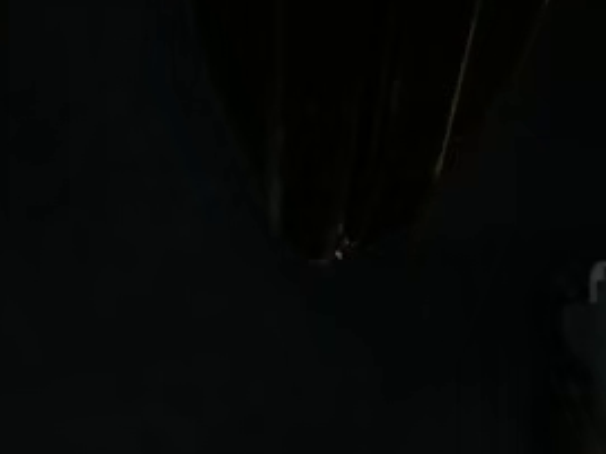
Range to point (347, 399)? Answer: 529 mm
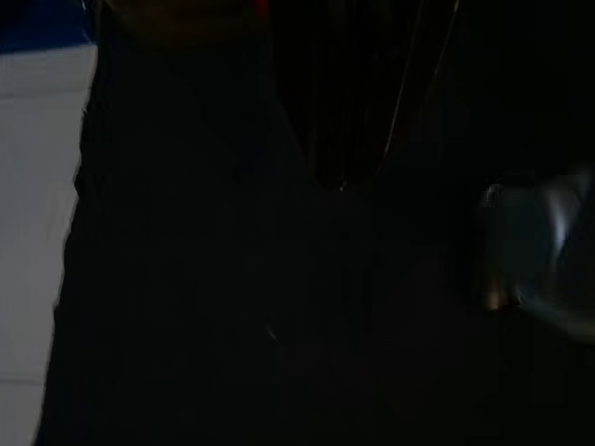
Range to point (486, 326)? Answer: 453 mm
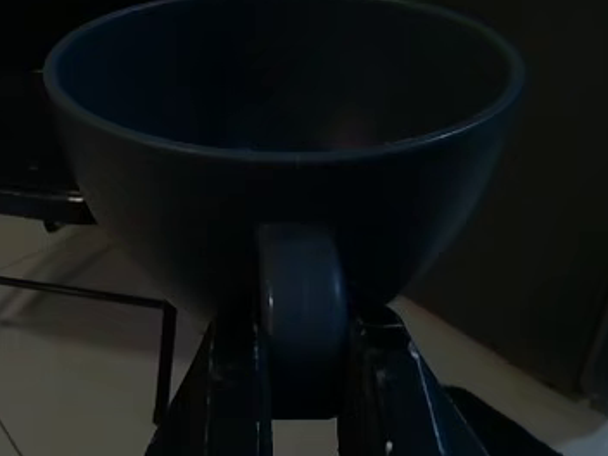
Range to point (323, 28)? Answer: 174 mm
